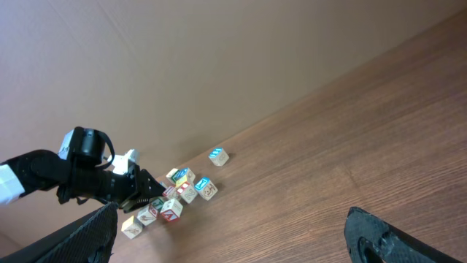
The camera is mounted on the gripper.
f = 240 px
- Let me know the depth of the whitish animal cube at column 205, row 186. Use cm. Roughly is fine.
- Close to 46cm.
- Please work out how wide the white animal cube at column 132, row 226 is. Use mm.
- Somewhere near 38mm.
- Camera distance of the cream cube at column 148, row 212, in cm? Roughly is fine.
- That's 51cm.
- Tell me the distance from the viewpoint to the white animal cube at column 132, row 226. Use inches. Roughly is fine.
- It's roughly 20in from the lens.
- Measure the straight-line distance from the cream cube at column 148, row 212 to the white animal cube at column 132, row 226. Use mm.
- Around 43mm, point to point.
